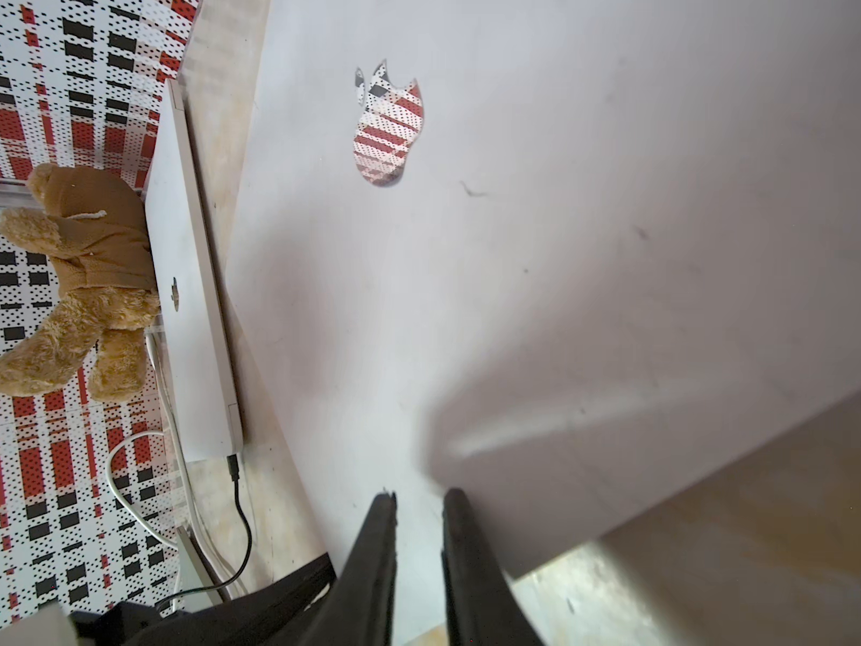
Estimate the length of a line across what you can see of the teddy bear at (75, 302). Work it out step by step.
Physical size ≈ 27.2 cm
Endpoints: (71, 377), (83, 167)
Size in the image = √((83 − 71)² + (377 − 167)²) = 210 px
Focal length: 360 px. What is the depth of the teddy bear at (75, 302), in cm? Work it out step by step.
Distance = focal length × physical size ÷ size in the image = 360 × 27.2 ÷ 210 = 46.6 cm
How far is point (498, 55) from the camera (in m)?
0.079
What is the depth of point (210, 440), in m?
0.314
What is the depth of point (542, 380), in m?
0.078
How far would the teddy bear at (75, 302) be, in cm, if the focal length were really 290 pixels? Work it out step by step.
Distance = focal length × physical size ÷ size in the image = 290 × 27.2 ÷ 210 = 37.6 cm
